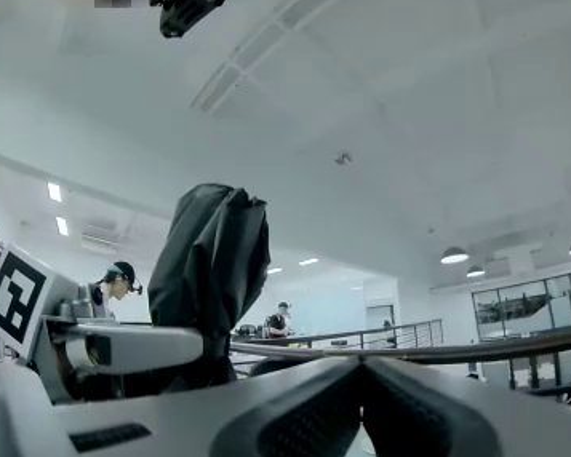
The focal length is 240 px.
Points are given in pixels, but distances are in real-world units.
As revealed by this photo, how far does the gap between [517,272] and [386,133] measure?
5.062 metres

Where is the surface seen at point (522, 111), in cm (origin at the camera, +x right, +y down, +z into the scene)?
(295.7, -165.9, 197.8)

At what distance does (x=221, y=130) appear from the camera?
291.0 cm

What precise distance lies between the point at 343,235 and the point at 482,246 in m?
4.149

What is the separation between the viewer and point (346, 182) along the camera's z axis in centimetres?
407.7

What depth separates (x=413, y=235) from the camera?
5301 mm

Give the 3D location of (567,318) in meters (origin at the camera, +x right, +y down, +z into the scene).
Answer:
(6.869, 2.388, 3.127)

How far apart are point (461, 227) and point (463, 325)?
2666 mm

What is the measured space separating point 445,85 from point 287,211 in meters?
2.611

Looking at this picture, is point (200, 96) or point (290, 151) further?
point (290, 151)

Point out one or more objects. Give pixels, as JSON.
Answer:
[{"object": "umbrella", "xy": [211, 259]}]

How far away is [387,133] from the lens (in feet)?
9.770

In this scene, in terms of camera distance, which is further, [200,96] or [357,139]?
[357,139]

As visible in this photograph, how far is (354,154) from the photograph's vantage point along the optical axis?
3.447m

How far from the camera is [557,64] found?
4.131 feet

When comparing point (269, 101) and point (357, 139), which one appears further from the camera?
point (357, 139)

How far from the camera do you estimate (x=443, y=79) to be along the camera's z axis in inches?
81.05

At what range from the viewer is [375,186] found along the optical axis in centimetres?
405.8
